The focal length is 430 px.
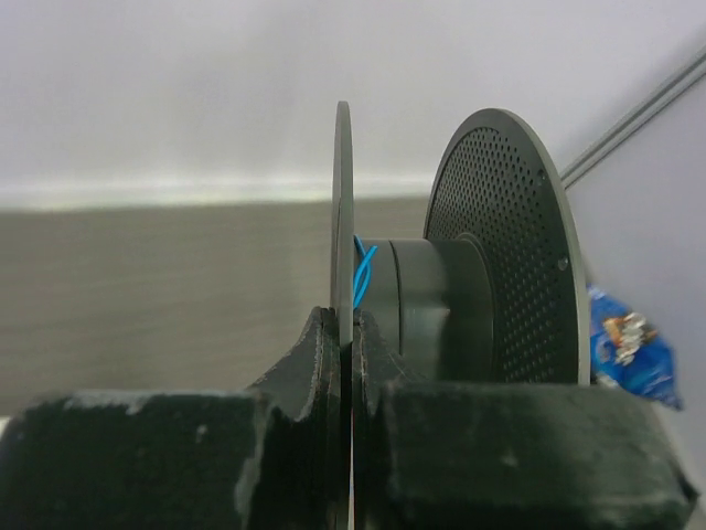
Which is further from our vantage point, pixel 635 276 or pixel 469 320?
pixel 635 276

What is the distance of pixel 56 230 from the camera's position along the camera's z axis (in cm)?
56.9

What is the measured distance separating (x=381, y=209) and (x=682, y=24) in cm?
50.0

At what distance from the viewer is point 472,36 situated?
1.764 ft

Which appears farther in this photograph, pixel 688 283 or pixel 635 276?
pixel 635 276

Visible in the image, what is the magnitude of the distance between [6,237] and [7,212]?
0.04m

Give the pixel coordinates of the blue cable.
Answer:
(362, 276)

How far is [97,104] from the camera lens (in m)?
0.50

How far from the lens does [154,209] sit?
624 millimetres

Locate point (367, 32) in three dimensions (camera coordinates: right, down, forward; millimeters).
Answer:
(16, -271, 497)

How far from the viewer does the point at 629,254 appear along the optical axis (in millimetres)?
808

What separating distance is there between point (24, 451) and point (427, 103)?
66.0 cm

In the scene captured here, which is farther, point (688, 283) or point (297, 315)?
point (688, 283)

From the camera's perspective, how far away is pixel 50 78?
45.3cm

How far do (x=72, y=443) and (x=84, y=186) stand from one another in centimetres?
68.9

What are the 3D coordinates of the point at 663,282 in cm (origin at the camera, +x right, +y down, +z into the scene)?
(54.6, 2.6, 75.6)

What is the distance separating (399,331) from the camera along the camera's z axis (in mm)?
173

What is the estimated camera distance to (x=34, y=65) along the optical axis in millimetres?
437
